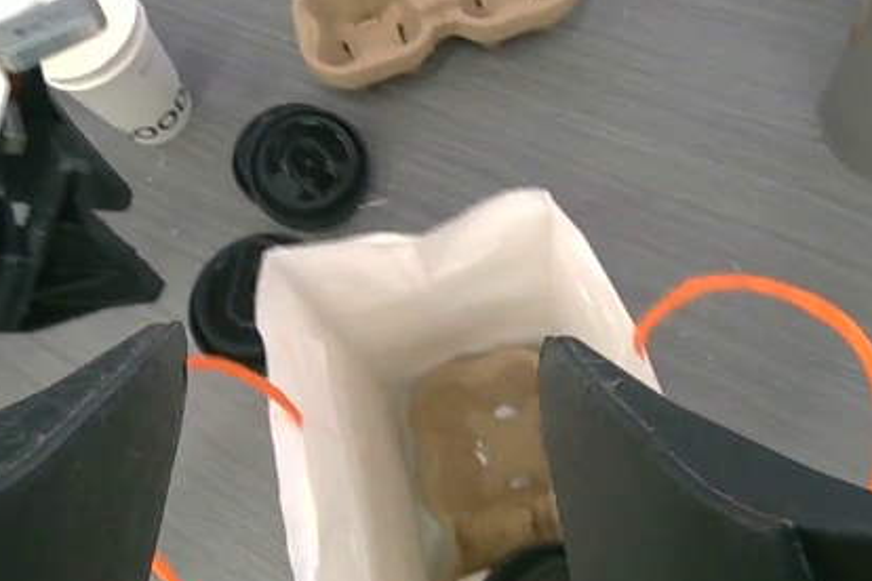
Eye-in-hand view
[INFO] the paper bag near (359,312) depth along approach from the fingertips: 5.4 in
